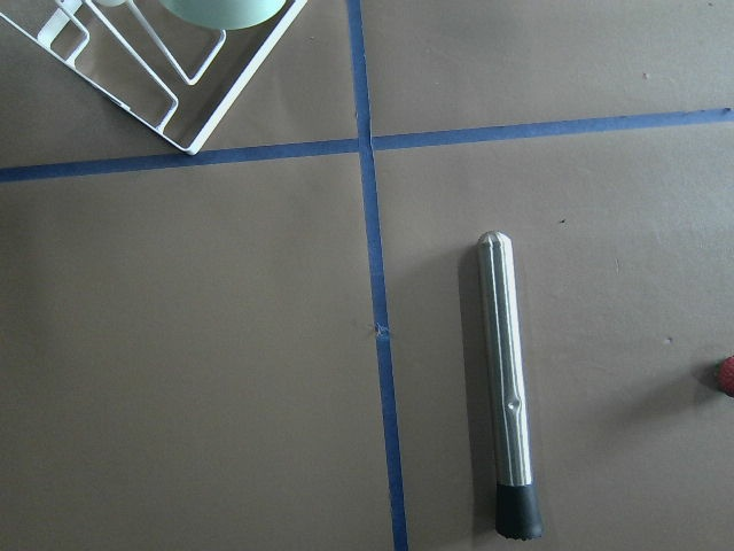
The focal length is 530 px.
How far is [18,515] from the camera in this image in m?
0.374

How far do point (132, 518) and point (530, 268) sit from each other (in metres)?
0.334

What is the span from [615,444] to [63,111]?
0.459 metres

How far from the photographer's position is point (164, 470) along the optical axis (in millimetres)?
377

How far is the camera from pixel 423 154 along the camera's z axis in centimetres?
38.2

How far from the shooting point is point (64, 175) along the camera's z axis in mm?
376

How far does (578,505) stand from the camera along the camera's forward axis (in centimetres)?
38.3

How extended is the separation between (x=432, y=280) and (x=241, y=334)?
0.464 ft

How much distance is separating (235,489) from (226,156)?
0.774 feet

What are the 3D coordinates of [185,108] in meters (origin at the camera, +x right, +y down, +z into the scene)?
(-0.129, -0.120, 0.376)

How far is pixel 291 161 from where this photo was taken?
380 millimetres

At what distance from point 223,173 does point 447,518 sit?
293 millimetres

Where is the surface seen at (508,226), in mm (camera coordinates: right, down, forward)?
(101, -37, 383)

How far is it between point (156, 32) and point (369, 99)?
15.7cm

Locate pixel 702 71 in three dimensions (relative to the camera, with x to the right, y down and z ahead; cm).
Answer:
(24.3, -15.0, 38.5)

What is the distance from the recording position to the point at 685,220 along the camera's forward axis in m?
0.385

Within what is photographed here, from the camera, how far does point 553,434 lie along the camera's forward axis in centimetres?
38.3

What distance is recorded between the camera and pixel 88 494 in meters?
0.376
